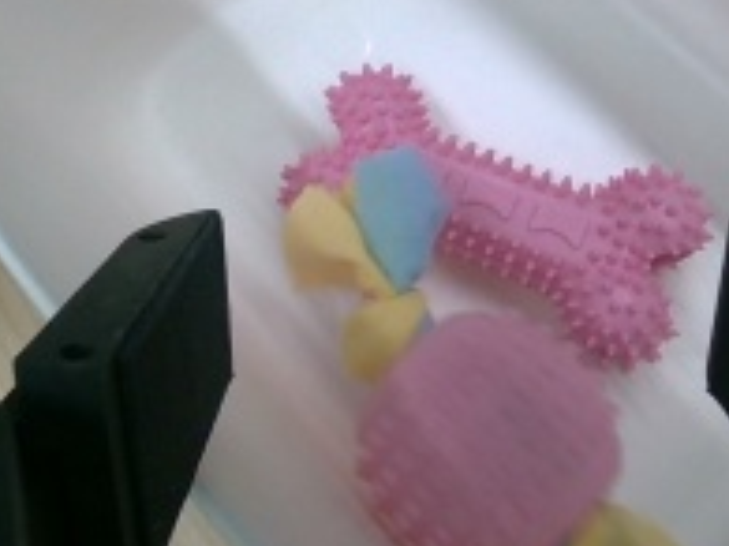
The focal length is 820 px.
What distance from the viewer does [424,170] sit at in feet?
0.673

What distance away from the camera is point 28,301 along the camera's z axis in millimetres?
269

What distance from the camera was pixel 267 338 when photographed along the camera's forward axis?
9.97 inches

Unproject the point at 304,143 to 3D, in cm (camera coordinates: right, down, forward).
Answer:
(-1.9, -4.2, 26.4)

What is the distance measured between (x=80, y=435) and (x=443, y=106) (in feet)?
0.684

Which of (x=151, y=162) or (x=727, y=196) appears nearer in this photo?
(x=727, y=196)

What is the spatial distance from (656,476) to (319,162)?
0.130 m

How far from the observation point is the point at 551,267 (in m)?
0.217

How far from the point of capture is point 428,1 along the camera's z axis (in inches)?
10.61

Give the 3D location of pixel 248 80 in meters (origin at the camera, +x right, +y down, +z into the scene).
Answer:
(-0.038, -0.064, 0.271)

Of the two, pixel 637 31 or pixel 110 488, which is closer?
pixel 110 488

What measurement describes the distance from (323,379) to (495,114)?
10.0cm

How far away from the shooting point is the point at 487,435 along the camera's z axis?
162mm

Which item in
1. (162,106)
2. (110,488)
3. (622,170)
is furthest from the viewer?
(162,106)

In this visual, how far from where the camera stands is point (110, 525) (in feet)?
0.238

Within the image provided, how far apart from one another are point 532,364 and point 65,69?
16.3 cm

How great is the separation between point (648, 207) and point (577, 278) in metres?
0.028

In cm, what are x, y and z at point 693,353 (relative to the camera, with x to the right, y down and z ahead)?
(9.6, 2.3, 23.4)

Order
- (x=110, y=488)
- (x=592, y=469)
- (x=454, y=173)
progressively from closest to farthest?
(x=110, y=488) → (x=592, y=469) → (x=454, y=173)

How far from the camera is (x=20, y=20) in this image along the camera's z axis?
218 millimetres

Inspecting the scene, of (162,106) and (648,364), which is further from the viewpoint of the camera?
(162,106)

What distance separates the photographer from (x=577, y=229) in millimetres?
215
